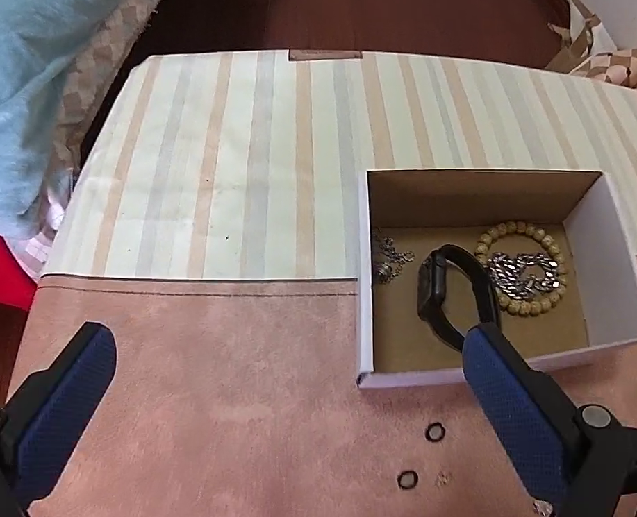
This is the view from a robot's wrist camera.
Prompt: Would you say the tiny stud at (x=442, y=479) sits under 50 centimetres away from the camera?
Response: yes

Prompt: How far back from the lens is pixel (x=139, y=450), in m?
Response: approx. 0.248 metres

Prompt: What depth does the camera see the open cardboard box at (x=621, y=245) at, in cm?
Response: approx. 22.8 centimetres

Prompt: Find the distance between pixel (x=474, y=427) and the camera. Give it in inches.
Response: approx. 9.9 inches

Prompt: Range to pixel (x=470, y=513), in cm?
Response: approx. 22.7 centimetres

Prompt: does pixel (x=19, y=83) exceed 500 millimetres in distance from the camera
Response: no

